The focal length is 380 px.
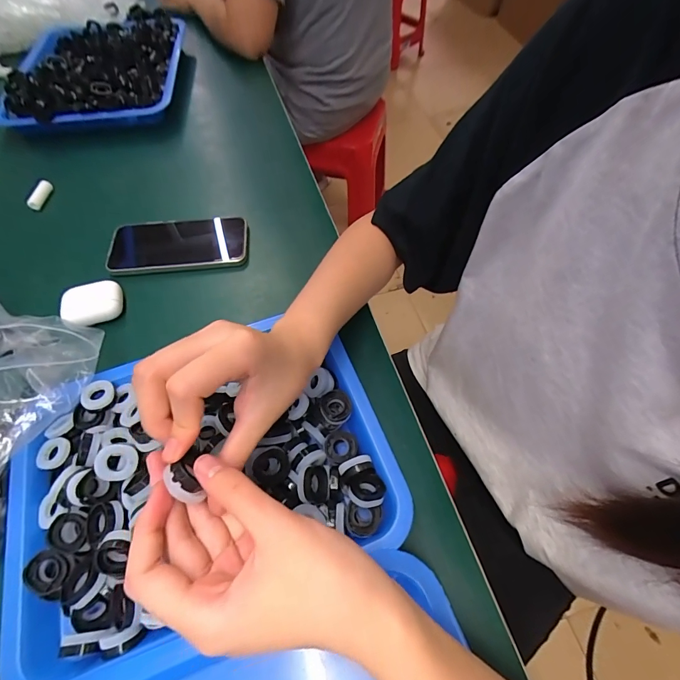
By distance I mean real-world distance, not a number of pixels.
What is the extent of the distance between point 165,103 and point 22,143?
22.4cm

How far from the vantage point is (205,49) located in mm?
733

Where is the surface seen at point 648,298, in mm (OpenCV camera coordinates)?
(169, -23, 208)

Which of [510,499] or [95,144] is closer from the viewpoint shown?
[510,499]

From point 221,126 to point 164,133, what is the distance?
0.089 meters

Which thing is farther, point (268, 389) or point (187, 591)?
point (268, 389)

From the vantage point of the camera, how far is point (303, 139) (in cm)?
100.8

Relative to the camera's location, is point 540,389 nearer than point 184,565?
No

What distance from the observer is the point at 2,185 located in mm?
528

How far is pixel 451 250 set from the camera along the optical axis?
0.350 meters

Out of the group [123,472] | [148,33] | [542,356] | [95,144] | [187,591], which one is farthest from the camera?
[148,33]

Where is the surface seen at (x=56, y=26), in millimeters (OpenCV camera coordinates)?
(-577, -636, 768)

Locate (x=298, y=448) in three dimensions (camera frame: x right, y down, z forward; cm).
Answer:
(-3.2, 8.4, 29.6)

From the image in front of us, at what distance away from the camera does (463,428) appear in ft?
1.429

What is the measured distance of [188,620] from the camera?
0.537ft

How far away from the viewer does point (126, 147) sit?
0.579 meters

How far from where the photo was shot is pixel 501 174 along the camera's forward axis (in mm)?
263

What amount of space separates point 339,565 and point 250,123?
0.688 m

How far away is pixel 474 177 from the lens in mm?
280

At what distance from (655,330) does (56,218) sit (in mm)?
659

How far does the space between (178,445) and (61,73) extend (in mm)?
705

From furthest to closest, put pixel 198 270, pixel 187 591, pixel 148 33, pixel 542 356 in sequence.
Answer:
pixel 148 33 → pixel 198 270 → pixel 542 356 → pixel 187 591

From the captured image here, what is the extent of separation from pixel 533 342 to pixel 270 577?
0.248 meters
